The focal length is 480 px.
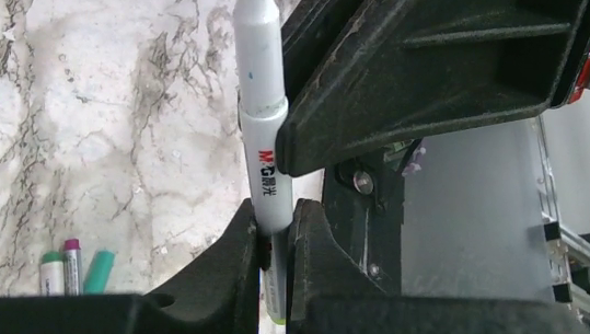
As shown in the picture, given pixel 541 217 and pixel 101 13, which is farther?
pixel 541 217

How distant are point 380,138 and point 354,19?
2.9 centimetres

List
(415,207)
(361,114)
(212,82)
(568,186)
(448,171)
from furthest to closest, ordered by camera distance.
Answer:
(568,186), (448,171), (415,207), (212,82), (361,114)

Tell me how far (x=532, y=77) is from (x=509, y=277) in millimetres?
653

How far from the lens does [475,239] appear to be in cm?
67.0

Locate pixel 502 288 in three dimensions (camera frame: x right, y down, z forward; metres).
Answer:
(0.297, 0.173, 0.676)

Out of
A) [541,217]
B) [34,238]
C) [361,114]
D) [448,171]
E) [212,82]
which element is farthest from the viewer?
[541,217]

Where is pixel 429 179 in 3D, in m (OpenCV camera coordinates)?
(0.183, 0.016, 0.641)

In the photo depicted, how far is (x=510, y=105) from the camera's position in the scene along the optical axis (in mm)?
125

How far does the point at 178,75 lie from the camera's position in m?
0.430

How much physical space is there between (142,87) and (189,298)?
35.7 cm

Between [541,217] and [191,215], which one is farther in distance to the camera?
[541,217]

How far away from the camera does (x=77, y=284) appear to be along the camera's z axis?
12.33 inches

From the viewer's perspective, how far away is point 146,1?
432mm

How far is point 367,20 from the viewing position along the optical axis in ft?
0.314

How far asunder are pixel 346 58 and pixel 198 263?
1.97 inches

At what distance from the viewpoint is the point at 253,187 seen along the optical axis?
10.8 centimetres

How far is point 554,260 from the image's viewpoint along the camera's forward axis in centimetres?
80.4

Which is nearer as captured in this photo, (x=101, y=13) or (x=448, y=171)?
(x=101, y=13)

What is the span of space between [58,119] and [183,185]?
10.7cm

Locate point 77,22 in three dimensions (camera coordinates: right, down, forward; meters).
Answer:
(-0.176, -0.117, 0.381)

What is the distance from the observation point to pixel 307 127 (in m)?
0.096

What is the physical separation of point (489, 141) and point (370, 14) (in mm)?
777
